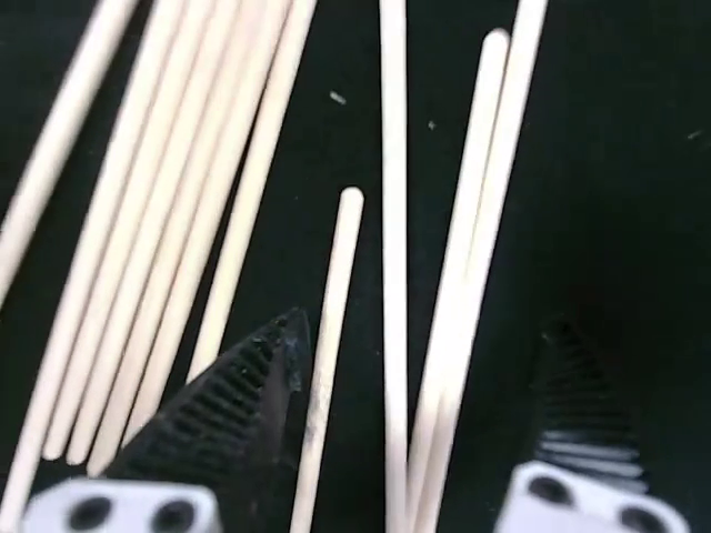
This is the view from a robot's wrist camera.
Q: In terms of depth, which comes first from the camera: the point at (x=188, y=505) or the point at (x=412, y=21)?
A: The point at (x=188, y=505) is nearer.
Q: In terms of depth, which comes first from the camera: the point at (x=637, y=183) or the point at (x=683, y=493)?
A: The point at (x=637, y=183) is nearer.
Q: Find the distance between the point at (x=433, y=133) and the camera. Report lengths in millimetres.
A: Approximately 125 millimeters.
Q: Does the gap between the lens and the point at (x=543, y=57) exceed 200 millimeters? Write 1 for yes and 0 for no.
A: 0
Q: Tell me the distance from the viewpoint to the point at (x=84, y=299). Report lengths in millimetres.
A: It's 129 millimeters away.
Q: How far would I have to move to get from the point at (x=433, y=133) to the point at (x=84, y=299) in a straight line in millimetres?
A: roughly 97 millimeters
